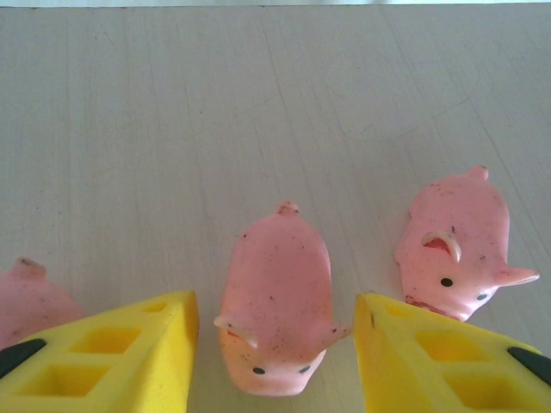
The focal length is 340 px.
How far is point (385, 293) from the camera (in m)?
0.113
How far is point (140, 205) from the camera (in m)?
0.111
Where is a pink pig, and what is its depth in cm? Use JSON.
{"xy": [278, 330], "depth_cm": 8.0}
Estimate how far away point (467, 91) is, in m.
0.156
